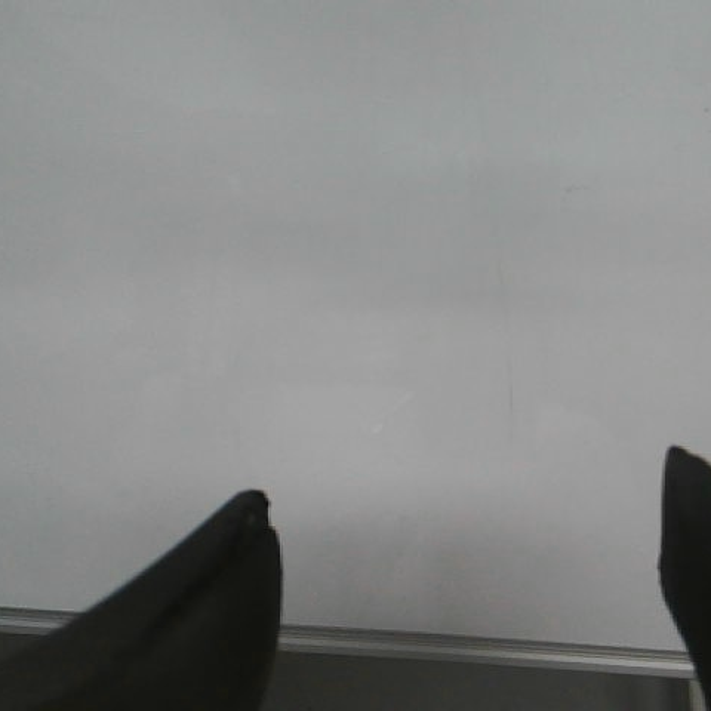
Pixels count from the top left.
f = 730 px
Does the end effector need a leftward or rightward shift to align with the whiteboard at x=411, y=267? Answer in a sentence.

Measured against the claw, the whiteboard at x=411, y=267 lies left.

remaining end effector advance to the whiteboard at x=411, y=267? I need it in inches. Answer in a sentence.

The forward distance from the fingertips along the gripper's axis to the whiteboard at x=411, y=267 is 7.4 in.

